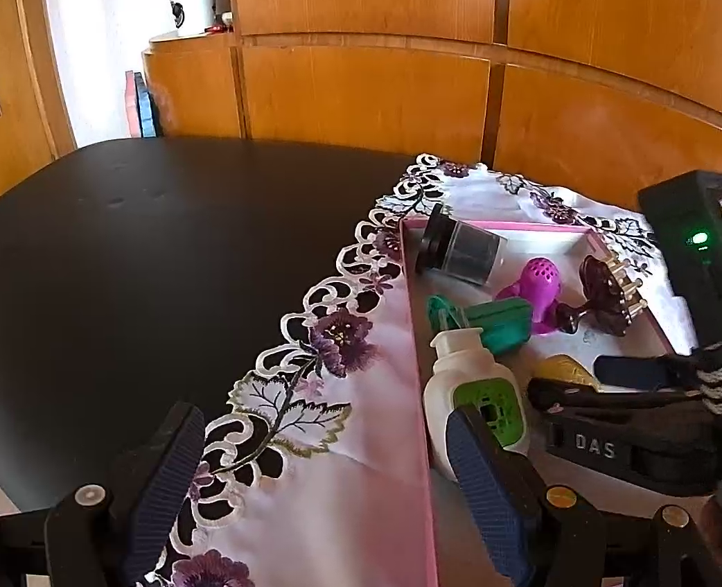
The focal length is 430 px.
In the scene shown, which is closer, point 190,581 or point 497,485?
point 497,485

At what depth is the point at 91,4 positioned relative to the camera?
1.053 m

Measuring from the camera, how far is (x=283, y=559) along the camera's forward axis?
17.7 cm

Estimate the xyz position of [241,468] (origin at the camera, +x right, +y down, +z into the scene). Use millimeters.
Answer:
(-65, 98, 218)

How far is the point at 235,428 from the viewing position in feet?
0.783

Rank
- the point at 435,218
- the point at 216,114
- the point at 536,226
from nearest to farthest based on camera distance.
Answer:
the point at 435,218 < the point at 536,226 < the point at 216,114

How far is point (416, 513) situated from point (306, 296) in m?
0.190

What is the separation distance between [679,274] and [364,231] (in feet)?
1.023

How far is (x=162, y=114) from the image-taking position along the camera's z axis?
0.744m

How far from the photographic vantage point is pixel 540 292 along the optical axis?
0.943 ft

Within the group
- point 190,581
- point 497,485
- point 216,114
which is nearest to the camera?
point 497,485

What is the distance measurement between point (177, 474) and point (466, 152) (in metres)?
0.567

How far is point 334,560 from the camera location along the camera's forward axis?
17.8cm

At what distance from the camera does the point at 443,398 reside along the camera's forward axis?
0.658 feet

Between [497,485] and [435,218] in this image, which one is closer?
[497,485]

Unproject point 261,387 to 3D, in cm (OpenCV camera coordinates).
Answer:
(-6.3, 6.1, 26.4)

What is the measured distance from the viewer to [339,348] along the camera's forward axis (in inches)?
11.39

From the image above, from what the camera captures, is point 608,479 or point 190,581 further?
point 608,479

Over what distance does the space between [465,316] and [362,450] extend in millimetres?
102

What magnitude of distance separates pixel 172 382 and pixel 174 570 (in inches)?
5.23

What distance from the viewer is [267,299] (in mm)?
333

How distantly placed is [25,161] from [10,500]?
5.652 feet

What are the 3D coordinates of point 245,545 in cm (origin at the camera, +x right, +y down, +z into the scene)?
(-5.5, 12.7, 18.2)
